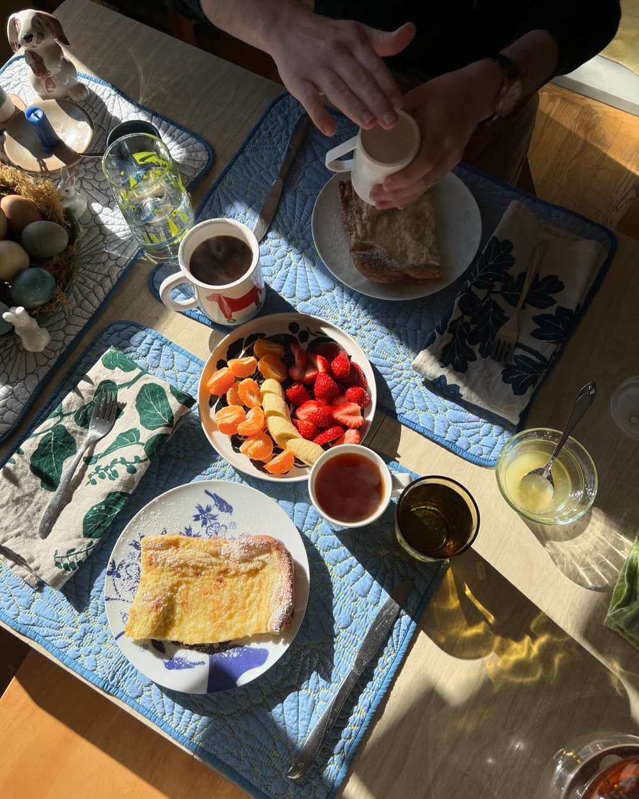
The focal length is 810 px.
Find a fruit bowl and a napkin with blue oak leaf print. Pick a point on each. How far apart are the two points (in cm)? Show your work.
Fruit bowl: at (294, 403), depth ≈ 84.1 cm
Napkin with blue oak leaf print: at (498, 302), depth ≈ 87.6 cm
Offset in the image plane ≈ 24.6 cm
Depth offset = 87.6 - 84.1 = 3.5 cm
Straight-line distance = √(offset in the image plane² + depth offset²) = √(24.6² + 3.5²) = 24.8 cm
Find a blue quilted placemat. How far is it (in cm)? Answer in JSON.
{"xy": [344, 303], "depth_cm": 91.2}
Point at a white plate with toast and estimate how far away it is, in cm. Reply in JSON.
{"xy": [200, 523], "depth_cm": 81.1}
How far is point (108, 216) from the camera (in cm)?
95.8
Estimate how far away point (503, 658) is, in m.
0.78
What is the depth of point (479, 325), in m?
0.87
